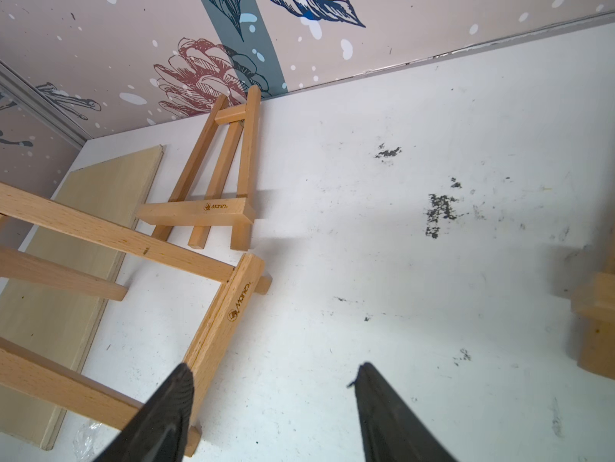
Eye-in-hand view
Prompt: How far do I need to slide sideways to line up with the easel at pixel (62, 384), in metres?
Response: left: 0.153

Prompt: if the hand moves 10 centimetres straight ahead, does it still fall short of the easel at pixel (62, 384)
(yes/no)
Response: No

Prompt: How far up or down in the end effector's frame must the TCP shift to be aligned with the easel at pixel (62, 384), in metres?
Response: down: 0.088

